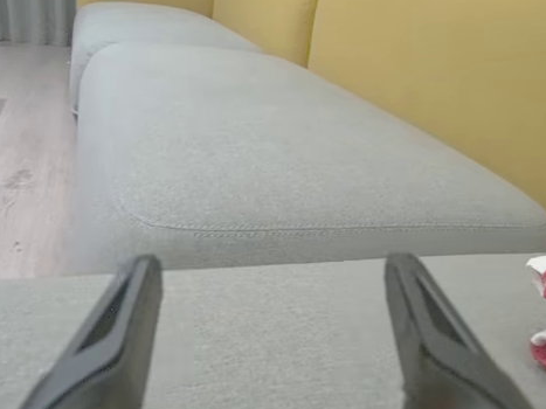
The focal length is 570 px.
* **which nearer point (109, 7) vs point (361, 228):** Point (361, 228)
* **measured depth of point (188, 18):** 7.2 feet
* **camera proximity point (7, 338) vs point (460, 220):** Point (7, 338)
* **measured distance point (249, 61) to point (460, 220):** 2.6 feet
